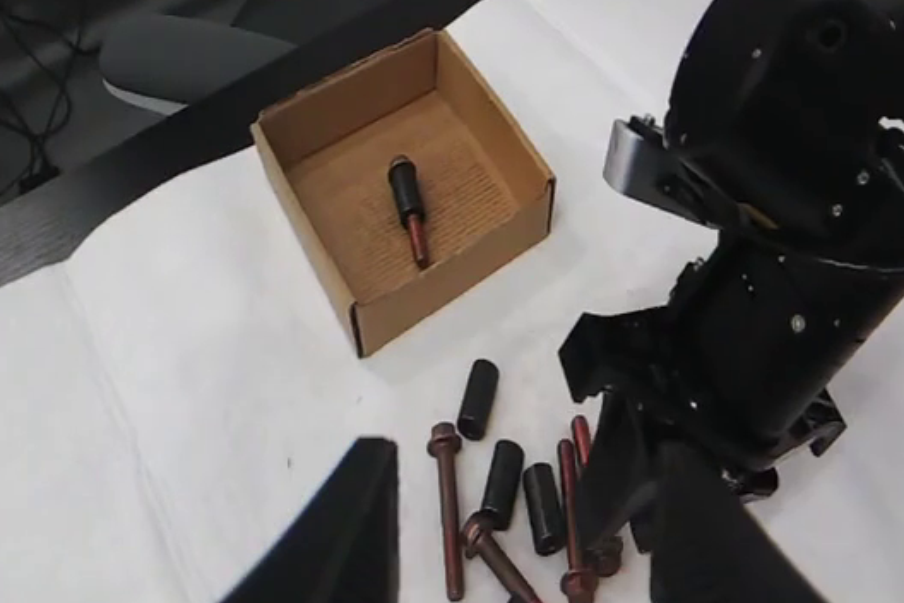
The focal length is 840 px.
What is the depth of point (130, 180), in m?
0.528
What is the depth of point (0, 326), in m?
0.461
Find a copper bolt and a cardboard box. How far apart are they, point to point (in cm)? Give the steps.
Copper bolt: at (480, 542), depth ≈ 37.3 cm
Cardboard box: at (415, 101), depth ≈ 57.4 cm
Gap in the image plane ≈ 23.6 cm
Depth gap = 57.4 - 37.3 = 20.1 cm
Distance = sqrt(gap in the image plane^2 + depth gap^2) = sqrt(23.6^2 + 20.1^2) = 31.0 cm
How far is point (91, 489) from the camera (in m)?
0.402
